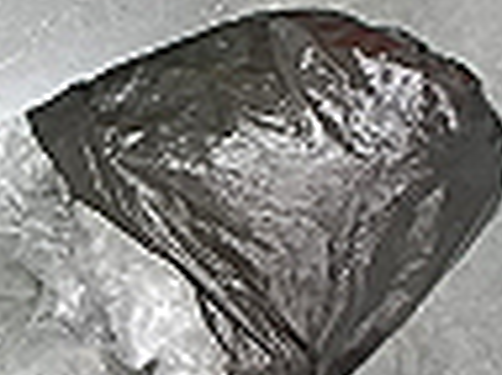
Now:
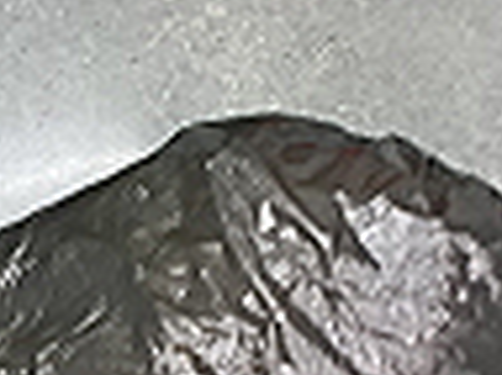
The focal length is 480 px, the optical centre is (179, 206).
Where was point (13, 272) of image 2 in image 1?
[134, 84]
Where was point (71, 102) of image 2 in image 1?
[144, 3]
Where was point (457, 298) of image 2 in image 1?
[427, 119]
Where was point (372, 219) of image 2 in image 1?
[376, 65]
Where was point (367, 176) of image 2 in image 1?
[376, 42]
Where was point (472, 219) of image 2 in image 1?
[444, 77]
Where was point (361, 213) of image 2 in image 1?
[369, 62]
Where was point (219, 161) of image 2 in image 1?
[276, 24]
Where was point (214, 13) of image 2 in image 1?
out of view
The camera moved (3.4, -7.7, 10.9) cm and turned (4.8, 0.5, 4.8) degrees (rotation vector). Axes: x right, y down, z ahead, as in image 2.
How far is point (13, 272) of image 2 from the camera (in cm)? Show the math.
In image 1: (134, 84)
Lens distortion: small
Without the rotation = (134, 84) rotated by (-4.8, -0.5, -4.8) degrees = (122, 130)
Disparity in y = 130 - 272 = -142 px
Pixels from centre = 130 - 206 = -76 px
Depth = (focal length × move down - pixels from centre × move ahead) / disparity = (480 × (-7.7) - (-76) × 10.9) / (-142) = (-3696 - (-828.4)) / (-142) = -2867.6 / (-142) = 20.2 cm
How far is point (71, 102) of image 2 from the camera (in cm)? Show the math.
In image 1: (144, 3)
Lens distortion: small
Without the rotation = (144, 3) rotated by (-4.8, -0.5, -4.8) degrees = (126, 52)
Disparity in x = 126 - 71 = 55 px
Pixels from centre = 126 - 179 = -53 px
Depth = (focal length × move right - pixels from centre × move ahead) / disparity = (480 × 3.4 - (-53) × 10.9) / 55 = (1632 - (-577.7)) / 55 = 2209.7 / 55 = 40.2 cm
